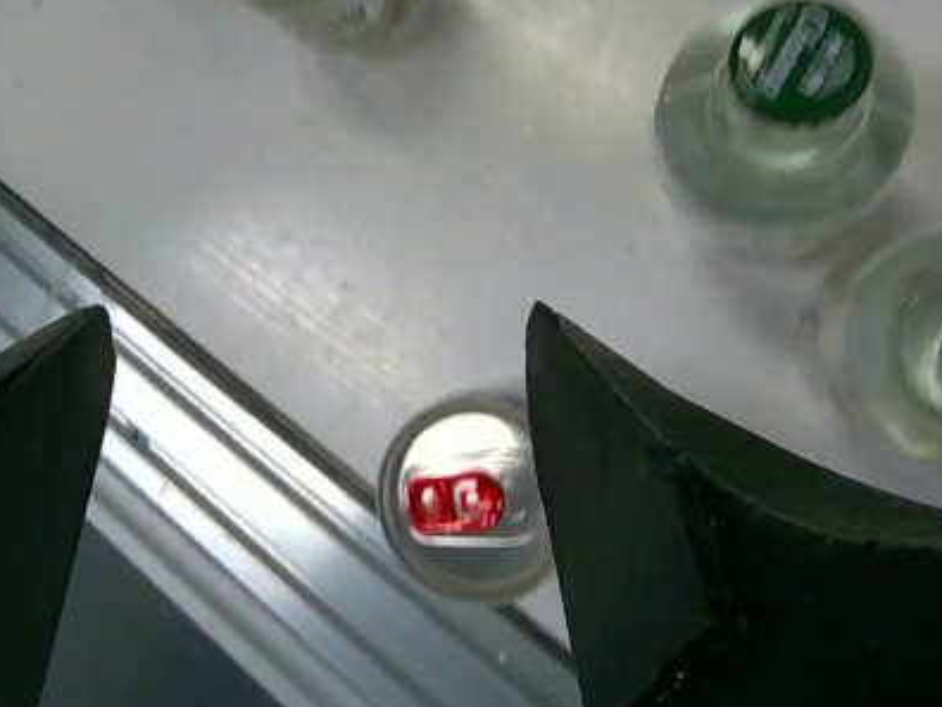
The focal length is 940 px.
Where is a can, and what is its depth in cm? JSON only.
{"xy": [457, 489], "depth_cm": 23.7}
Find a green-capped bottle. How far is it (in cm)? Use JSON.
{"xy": [786, 108], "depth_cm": 18.7}
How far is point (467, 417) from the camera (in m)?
0.24
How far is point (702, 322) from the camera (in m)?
0.34
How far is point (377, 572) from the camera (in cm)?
37.9
